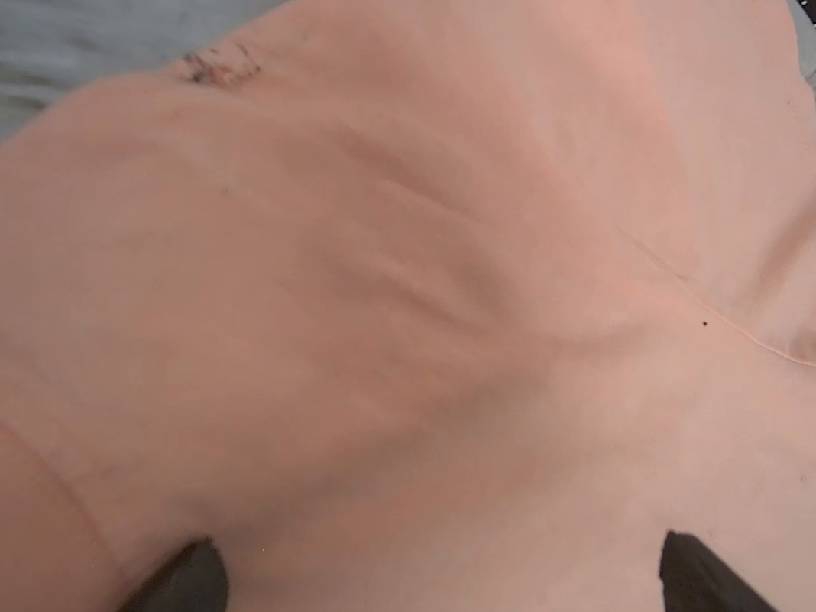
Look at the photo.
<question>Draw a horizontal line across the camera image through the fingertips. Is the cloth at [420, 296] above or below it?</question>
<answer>Above.</answer>
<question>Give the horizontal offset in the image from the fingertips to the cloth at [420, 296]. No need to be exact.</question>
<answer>3 mm left.</answer>
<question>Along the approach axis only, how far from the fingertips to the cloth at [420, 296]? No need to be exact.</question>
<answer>Roughly 53 mm.</answer>
